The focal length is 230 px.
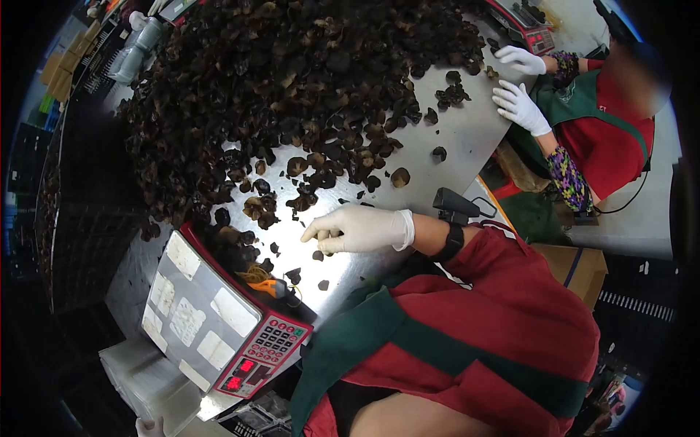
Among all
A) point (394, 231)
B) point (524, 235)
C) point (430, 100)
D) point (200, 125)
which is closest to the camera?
point (394, 231)

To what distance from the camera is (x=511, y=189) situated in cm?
86.9

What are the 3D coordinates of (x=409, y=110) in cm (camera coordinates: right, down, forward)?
(12.4, -20.6, 39.8)

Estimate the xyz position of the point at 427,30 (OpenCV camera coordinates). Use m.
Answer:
(0.201, -0.455, 0.386)

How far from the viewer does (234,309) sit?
0.299 metres

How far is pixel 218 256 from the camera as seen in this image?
1.233 feet

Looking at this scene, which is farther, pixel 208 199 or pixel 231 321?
pixel 208 199

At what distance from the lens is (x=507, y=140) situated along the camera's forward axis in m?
0.643

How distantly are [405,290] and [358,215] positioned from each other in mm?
123

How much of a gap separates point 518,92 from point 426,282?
1.667 feet

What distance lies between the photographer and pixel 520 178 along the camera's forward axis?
0.685m

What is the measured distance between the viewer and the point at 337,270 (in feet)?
1.344

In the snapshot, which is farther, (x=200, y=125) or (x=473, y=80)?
(x=473, y=80)

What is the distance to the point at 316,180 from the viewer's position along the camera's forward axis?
1.311 ft

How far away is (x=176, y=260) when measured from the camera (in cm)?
30.4

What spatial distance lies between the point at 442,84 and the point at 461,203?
321mm

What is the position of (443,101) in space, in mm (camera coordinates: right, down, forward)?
(212, -246, 410)

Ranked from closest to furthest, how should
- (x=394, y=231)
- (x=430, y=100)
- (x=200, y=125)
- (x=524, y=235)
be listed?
1. (x=394, y=231)
2. (x=200, y=125)
3. (x=430, y=100)
4. (x=524, y=235)

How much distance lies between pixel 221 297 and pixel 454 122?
0.562 meters

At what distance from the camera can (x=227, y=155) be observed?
1.319 ft

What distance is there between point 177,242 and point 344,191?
320mm

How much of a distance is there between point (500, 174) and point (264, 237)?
1540 mm

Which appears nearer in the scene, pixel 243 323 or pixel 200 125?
pixel 243 323
